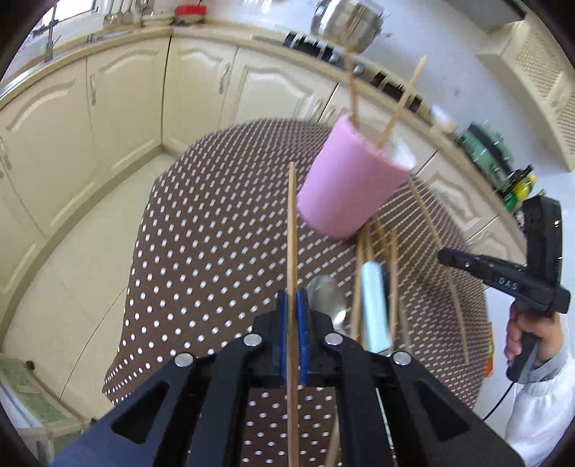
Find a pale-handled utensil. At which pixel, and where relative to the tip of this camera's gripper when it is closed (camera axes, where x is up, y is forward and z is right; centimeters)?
[374, 298], offset (-2.4, 7.5, 8.5)

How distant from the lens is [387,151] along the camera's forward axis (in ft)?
0.68

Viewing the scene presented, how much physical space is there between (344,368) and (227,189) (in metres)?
0.21

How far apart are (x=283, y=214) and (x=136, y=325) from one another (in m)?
0.18

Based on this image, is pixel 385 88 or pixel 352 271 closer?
pixel 352 271

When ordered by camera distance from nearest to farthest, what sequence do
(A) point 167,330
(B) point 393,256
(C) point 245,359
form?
(C) point 245,359
(A) point 167,330
(B) point 393,256

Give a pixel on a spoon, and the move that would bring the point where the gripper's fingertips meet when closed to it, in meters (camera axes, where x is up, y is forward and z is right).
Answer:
(327, 298), offset (-0.019, 0.065, 0.035)

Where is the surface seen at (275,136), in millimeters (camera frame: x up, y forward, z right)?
(161, 316, -22)

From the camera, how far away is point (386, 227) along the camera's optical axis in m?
0.29

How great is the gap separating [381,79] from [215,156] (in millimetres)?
824

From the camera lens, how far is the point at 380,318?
19.3cm

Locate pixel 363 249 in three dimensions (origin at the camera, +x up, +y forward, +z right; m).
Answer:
(-0.011, 0.249, 0.087)

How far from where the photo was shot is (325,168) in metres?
0.21

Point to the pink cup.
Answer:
[349,187]

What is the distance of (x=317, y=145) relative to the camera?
0.34m

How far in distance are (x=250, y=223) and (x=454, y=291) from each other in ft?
1.10

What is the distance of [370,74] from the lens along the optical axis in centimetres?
65.1

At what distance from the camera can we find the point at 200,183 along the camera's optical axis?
21.8cm

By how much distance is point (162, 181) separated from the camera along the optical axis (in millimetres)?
203

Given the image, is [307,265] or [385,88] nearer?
[307,265]
